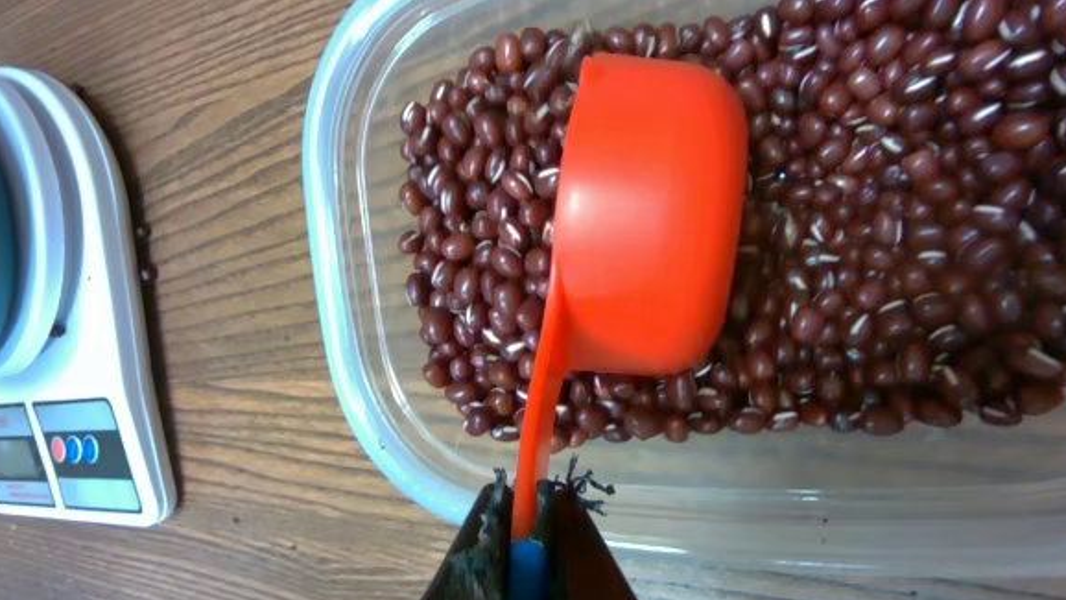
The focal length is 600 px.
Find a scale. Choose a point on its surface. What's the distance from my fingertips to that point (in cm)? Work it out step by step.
Where the fingertips would meet: at (543, 518), depth ≈ 9.5 cm
Scale: at (63, 432), depth ≈ 28.2 cm
Ahead = object depth - fingertip depth = 28.2 - 9.5 = 18.7 cm
Right of the fingertips ≈ -22.8 cm
Down from the fingertips ≈ 2.9 cm
Total distance = sqrt(ahead^2 + right^2 + down^2) = sqrt(18.7^2 + (-22.8)^2 + 2.9^2) = 29.6 cm
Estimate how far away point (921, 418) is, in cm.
11.2
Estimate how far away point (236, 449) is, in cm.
25.9
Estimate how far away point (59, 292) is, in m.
0.255
